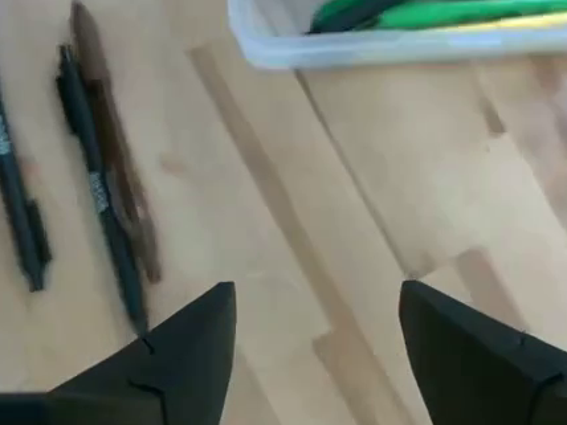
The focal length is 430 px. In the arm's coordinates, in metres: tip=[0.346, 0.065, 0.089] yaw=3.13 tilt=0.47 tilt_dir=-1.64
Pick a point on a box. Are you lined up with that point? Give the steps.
Box: at (448, 41)
Going straight down, the gripper lands at: (304, 293)
Error right in the picture ≈ 0.064 m
Error up in the picture ≈ 0.115 m
Picture right, in the arm's axes = (cos(yaw), sin(yaw)) = (cos(3.13), sin(3.13)) = (-1.000, 0.012)
Picture up, in the arm's axes = (-sin(yaw), cos(yaw)) = (-0.012, -1.000)
Move = error right × picture right + error up × picture up = 0.064 × (-1.000, 0.012) + 0.115 × (-0.012, -1.000) = (-0.065, -0.114) m
New position = tip + move = (0.346, 0.065) + (-0.065, -0.114) = (0.281, -0.049) m
Length of the move = √((-0.065)² + (-0.114)²) = 0.131 m
Lined up (within 0.02 m)? 0.131 ≥ 0.02, so no
